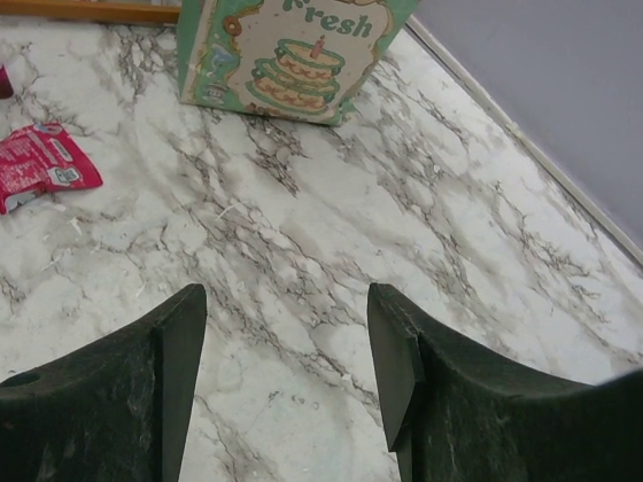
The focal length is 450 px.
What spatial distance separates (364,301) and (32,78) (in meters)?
0.41

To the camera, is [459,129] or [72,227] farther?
[459,129]

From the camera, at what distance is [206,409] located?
349 millimetres

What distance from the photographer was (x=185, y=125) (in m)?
0.48

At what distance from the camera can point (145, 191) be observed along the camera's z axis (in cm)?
42.8

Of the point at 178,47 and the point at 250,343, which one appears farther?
the point at 178,47

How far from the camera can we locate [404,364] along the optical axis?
9.9 cm

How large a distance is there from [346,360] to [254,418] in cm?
9.3

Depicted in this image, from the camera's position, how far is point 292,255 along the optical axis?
43.6 centimetres

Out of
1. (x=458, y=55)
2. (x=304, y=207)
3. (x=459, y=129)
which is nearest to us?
(x=304, y=207)

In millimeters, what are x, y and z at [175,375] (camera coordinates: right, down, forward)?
(-36, 33, 110)

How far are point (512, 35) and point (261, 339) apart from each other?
513 mm

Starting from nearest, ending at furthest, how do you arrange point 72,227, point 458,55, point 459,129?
point 72,227
point 459,129
point 458,55

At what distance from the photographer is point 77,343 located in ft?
1.14

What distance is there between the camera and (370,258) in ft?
1.50

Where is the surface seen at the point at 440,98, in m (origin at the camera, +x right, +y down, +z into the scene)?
(0.162, -0.195, 0.617)

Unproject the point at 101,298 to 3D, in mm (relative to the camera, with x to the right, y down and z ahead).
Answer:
(-182, 48, 368)

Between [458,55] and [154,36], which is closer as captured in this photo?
[154,36]

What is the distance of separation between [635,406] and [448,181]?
1.726 feet

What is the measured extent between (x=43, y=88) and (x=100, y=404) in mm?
497

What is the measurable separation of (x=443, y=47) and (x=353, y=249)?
0.40 meters

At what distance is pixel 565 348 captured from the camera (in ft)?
1.53

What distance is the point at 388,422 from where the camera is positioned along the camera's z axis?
119 millimetres
